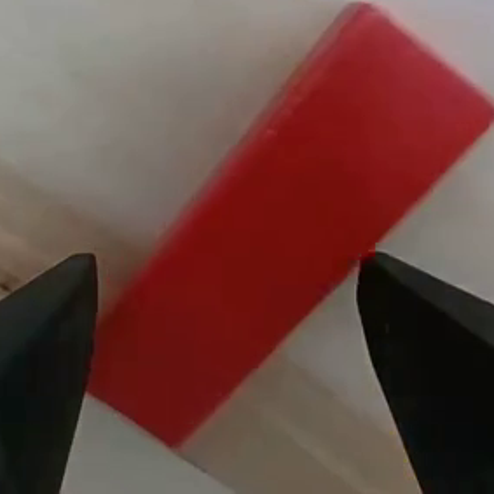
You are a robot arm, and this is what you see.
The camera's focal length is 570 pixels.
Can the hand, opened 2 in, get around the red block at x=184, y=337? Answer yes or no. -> Yes.
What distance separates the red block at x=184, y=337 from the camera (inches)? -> Approx. 4.5 in.
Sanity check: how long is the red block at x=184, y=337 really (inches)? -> Approx. 3.7 in.
